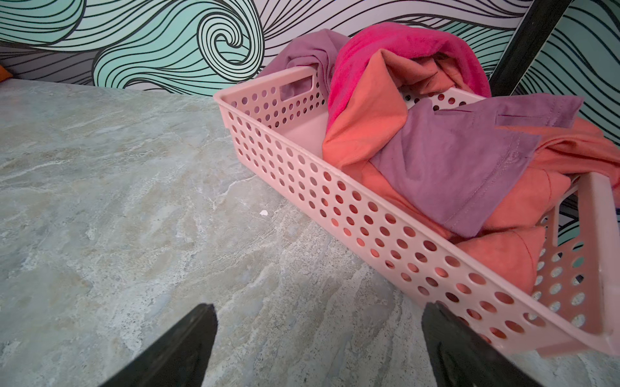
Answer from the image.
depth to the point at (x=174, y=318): 16 centimeters
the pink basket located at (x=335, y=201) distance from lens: 18 centimeters
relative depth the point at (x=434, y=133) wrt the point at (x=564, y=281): 7 centimeters
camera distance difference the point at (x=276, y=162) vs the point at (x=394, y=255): 4 centimeters
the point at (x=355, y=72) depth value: 24 centimeters
